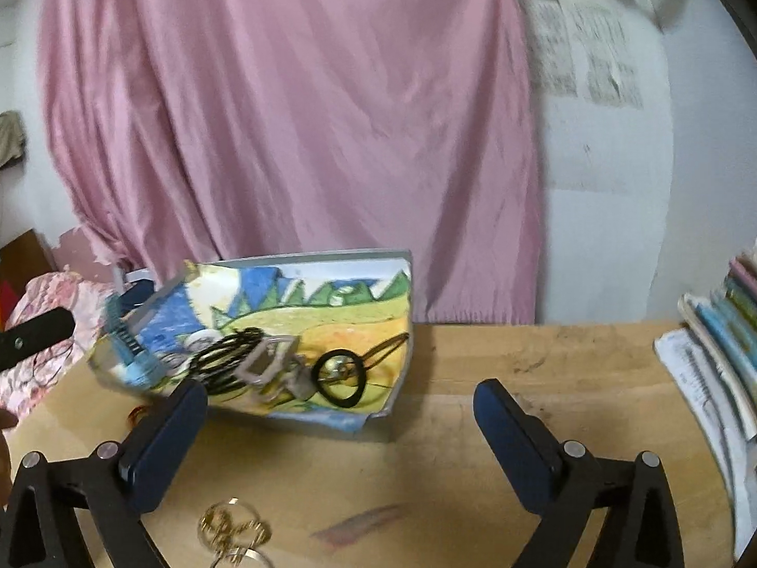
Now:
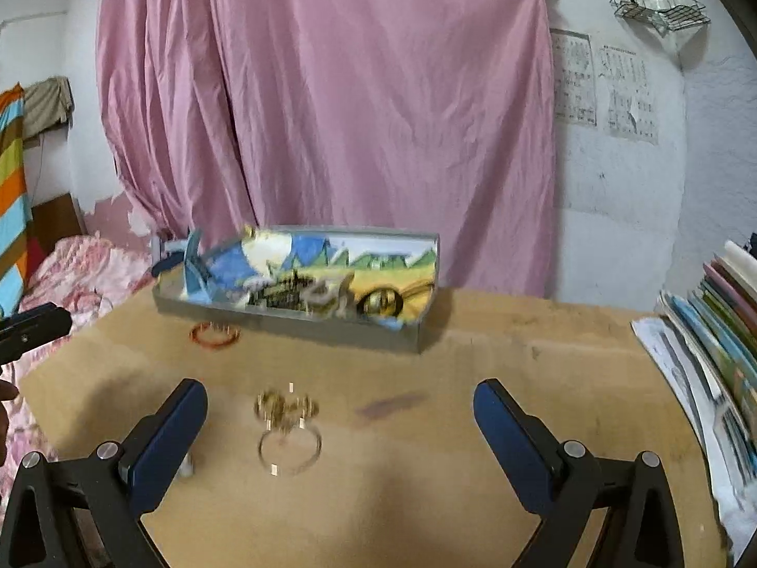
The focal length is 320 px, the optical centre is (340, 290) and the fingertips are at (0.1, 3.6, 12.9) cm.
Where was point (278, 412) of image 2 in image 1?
[225, 537]
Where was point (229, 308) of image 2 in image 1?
[159, 393]
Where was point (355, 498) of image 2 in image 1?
out of view
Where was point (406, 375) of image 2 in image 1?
[378, 476]
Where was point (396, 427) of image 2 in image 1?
[367, 554]
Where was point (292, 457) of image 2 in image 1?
out of view
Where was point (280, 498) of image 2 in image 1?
out of view
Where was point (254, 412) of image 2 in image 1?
[199, 535]
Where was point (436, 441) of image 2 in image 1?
out of view
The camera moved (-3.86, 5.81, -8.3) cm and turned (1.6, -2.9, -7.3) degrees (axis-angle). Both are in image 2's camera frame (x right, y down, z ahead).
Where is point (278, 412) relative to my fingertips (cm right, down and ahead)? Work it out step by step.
In image 1: (225, 537)
Lens distortion: too large to triangulate
Depth ≈ 23.7 cm
Right of the camera ≈ -4.9 cm
Down from the camera ≈ 9.7 cm
From the fingertips = (right, down, depth) - fingertips = (-4.9, 9.7, 23.7) - (0.1, 3.6, 12.9) = (-5.0, 6.1, 10.8) cm
Is that point where the fingertips would close? no
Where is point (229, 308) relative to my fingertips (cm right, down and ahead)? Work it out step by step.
In image 1: (159, 393)
Lens distortion: too large to triangulate
Depth ≈ 32.4 cm
Right of the camera ≈ -11.7 cm
Down from the camera ≈ 1.9 cm
From the fingertips = (right, down, depth) - fingertips = (-11.7, 1.9, 32.4) - (0.1, 3.6, 12.9) = (-11.8, -1.7, 19.5) cm
Is that point where the fingertips would close? no
